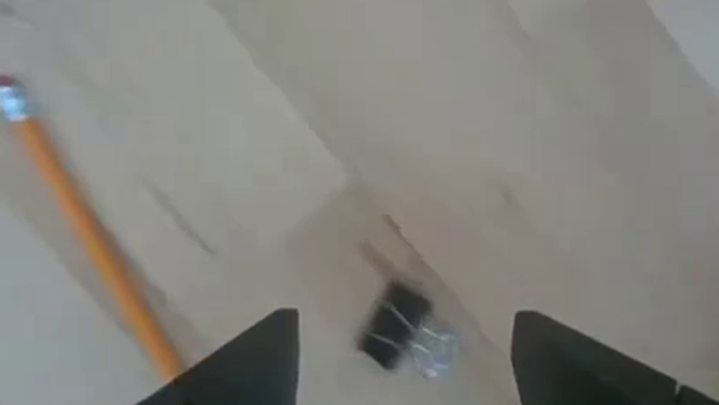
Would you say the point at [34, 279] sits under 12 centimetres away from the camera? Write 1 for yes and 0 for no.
0
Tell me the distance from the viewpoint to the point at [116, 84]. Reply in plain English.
That's 24.3 centimetres.
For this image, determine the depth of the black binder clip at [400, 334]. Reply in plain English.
Roughly 24.5 centimetres from the viewpoint.
